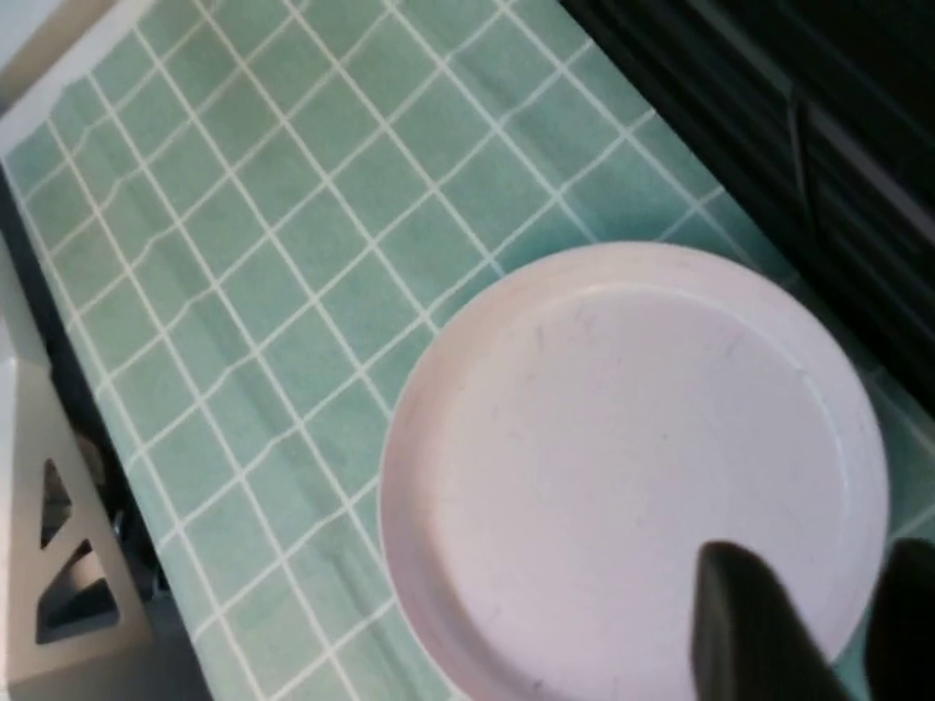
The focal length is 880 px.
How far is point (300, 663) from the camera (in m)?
0.390
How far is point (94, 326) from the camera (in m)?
0.490
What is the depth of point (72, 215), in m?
0.517
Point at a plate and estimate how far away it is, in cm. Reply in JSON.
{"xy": [634, 402], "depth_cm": 35.5}
